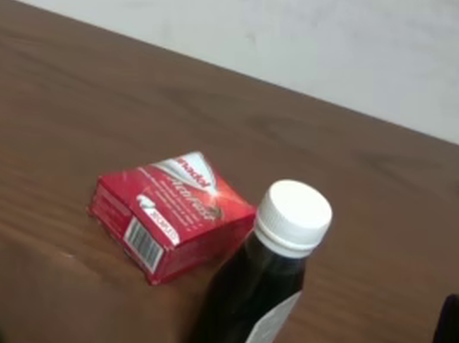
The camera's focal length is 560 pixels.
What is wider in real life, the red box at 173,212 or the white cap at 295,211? The red box.
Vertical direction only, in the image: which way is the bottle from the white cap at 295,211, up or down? Down.
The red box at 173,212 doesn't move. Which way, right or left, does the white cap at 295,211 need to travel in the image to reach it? Left.
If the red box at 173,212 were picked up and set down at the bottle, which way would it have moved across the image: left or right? Right.
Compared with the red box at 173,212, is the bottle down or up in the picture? Down.
